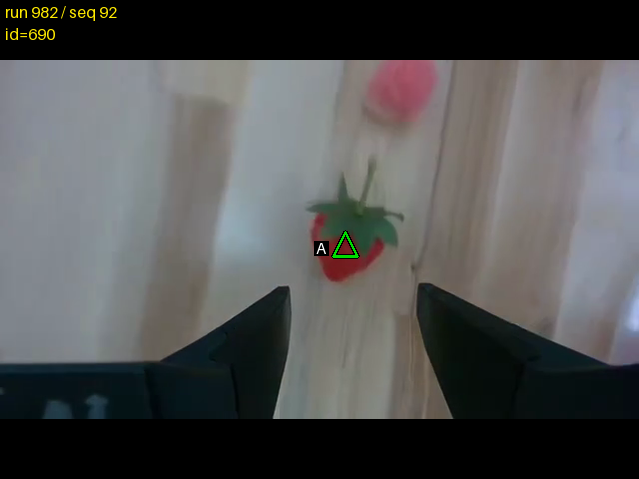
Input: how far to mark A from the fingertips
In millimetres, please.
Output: 38 mm
